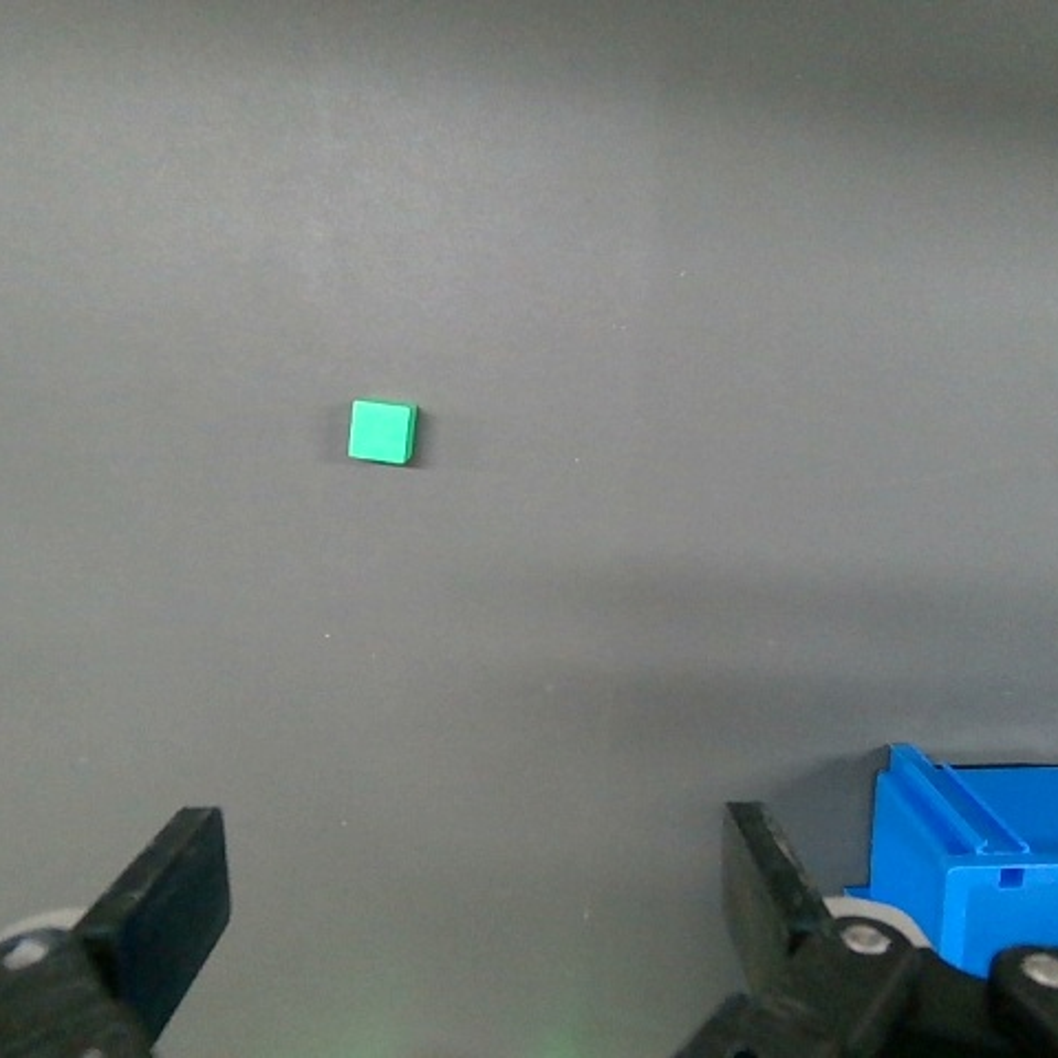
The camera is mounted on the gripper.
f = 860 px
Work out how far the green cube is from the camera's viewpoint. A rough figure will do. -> 54cm
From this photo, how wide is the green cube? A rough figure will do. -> 4cm
